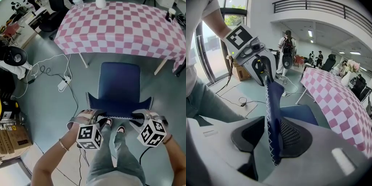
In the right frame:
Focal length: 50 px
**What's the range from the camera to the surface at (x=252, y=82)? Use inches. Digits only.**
58.9

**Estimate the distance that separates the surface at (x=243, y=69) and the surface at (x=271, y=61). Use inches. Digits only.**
66.8

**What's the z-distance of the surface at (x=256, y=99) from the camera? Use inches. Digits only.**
42.8

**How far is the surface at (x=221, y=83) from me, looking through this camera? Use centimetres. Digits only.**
126.2

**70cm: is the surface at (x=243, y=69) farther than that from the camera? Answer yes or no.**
Yes

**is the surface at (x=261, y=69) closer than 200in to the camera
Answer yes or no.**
Yes

